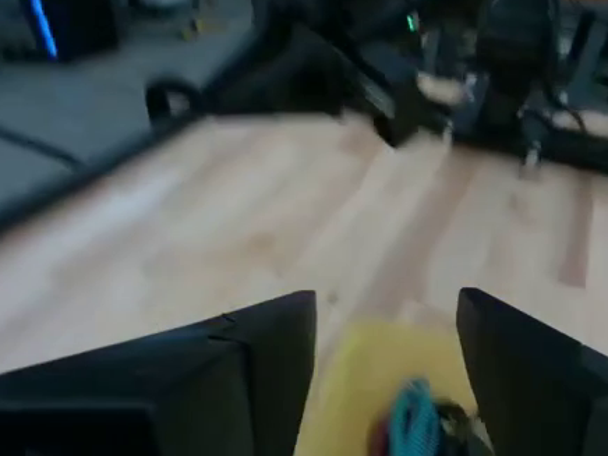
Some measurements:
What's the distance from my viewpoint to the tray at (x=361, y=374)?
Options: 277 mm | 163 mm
277 mm
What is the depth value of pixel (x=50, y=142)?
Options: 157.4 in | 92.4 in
92.4 in
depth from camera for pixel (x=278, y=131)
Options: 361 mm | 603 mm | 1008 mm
603 mm
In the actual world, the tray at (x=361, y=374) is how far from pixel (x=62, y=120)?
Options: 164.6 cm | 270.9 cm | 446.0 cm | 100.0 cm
270.9 cm
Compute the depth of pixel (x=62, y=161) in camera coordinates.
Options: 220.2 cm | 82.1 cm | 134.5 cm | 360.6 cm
220.2 cm
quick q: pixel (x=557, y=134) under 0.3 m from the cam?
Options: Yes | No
No
